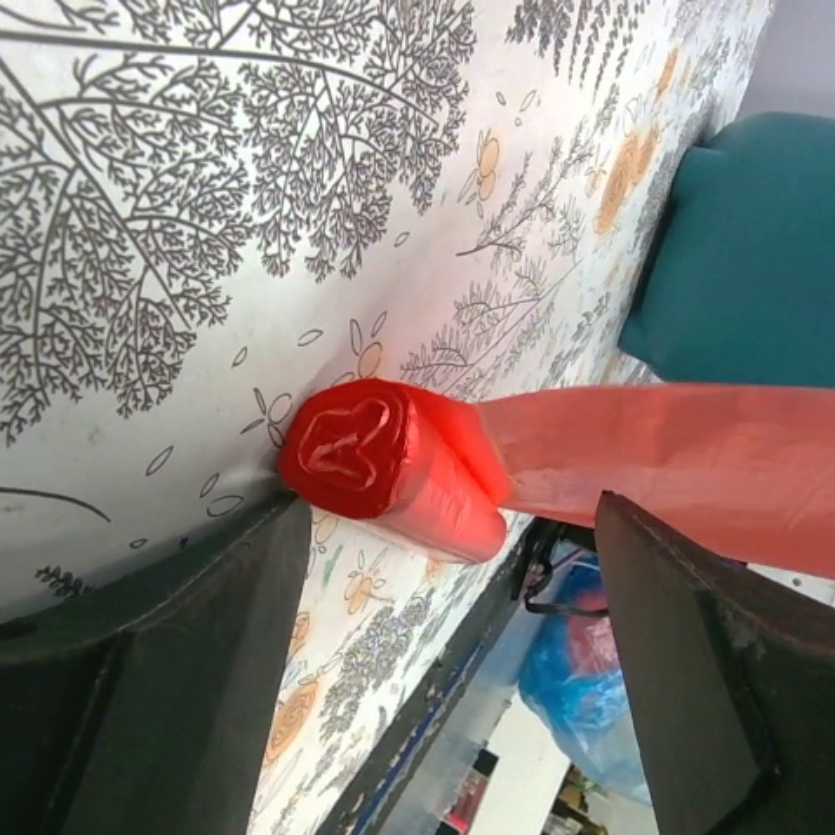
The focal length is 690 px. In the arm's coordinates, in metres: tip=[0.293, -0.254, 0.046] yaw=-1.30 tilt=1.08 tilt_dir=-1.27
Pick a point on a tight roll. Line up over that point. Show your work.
Tight roll: pixel (380, 461)
Going straight down, the gripper lands at: (436, 500)
Gap right in the picture ≈ -0.010 m
Gap up in the picture ≈ 0.021 m
Picture right, in the arm's axes = (cos(yaw), sin(yaw)) = (cos(-1.30), sin(-1.30)) = (0.267, -0.964)
Picture up, in the arm's axes = (-sin(yaw), cos(yaw)) = (0.964, 0.267)
Move = gap right × picture right + gap up × picture up = -0.010 × (0.267, -0.964) + 0.021 × (0.964, 0.267) = (0.018, 0.015) m
Goal = tip + move = (0.293, -0.254) + (0.018, 0.015) = (0.311, -0.239) m
Length of the move = √(0.018² + 0.015²) = 0.023 m
Already lined up (within 0.02 m)? 0.023 ≥ 0.02, so no
